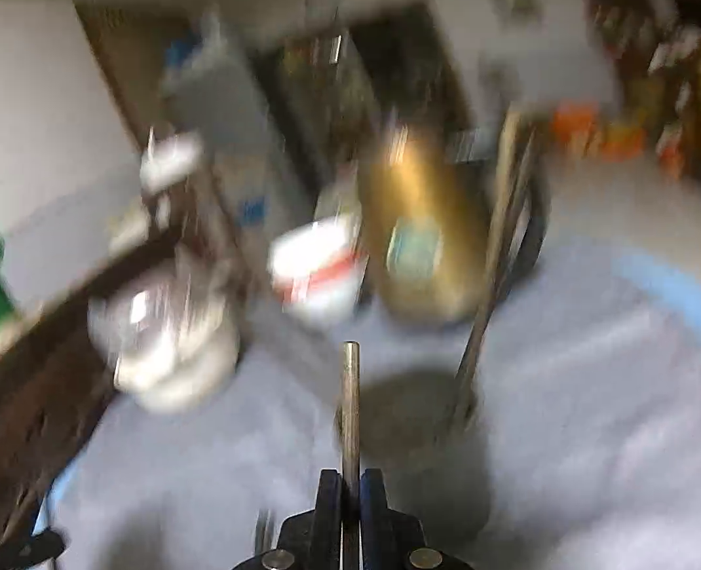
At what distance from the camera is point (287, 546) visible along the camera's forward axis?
0.077 metres

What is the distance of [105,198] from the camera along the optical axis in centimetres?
192.4

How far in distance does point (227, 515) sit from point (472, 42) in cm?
478.2

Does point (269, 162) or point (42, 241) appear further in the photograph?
point (269, 162)

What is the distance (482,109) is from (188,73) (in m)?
3.066

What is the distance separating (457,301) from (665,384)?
0.726ft

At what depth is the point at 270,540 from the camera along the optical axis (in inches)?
10.13

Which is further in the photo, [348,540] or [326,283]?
[326,283]

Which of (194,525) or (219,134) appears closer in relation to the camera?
(194,525)

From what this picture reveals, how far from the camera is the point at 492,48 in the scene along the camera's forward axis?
374.4cm

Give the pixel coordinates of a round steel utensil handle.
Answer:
[350, 409]

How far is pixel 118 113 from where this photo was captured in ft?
7.060

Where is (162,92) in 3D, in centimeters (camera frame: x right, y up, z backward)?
(-140.6, 157.7, -264.9)

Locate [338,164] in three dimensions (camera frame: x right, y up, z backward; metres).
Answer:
(-0.128, 1.347, -4.352)

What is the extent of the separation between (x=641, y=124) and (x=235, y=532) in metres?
4.860

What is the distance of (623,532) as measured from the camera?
16.7 centimetres

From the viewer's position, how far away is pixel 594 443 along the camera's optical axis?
23.6 cm

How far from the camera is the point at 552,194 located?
8.407 ft
